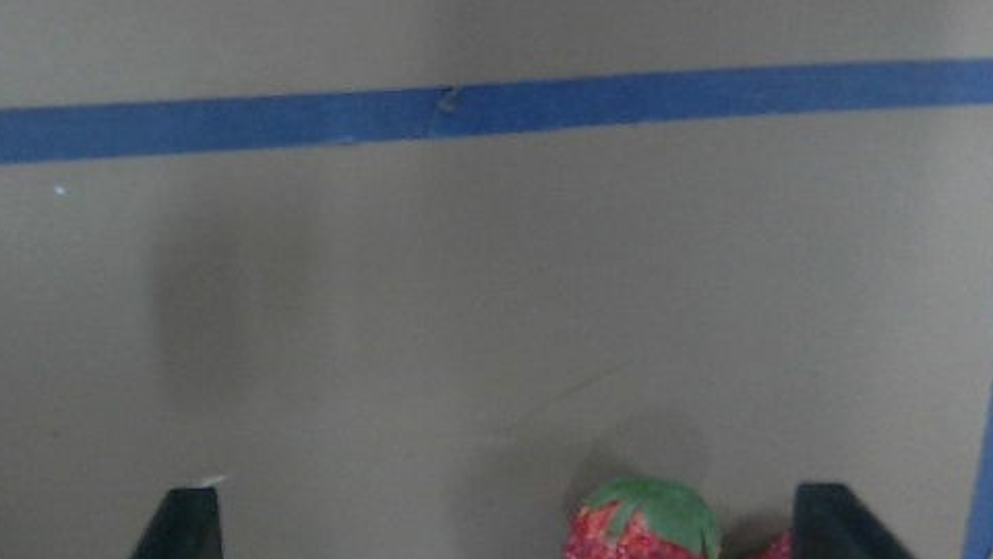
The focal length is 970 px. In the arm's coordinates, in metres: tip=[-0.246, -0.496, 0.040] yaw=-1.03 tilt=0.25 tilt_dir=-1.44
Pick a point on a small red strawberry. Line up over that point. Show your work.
Small red strawberry: at (646, 543)
Going straight down, the gripper lands at: (444, 396)
Gap right in the image ≈ 0.037 m
Gap up in the image ≈ -0.026 m
Image right, in the arm's axes = (cos(yaw), sin(yaw)) = (cos(-1.03), sin(-1.03)) = (0.515, -0.857)
Image up, in the arm's axes = (-sin(yaw), cos(yaw)) = (0.857, 0.515)
Move = gap right * image right + gap up * image up = 0.037 * (0.515, -0.857) + (-0.026) * (0.857, 0.515) = (-0.003, -0.045) m
New position = tip + move = (-0.246, -0.496) + (-0.003, -0.045) = (-0.249, -0.541) m
Length of the move = sqrt((-0.003)^2 + (-0.045)^2) = 0.045 m
Lined up to begin with (within 0.02 m)? 0.045 >= 0.02, so no
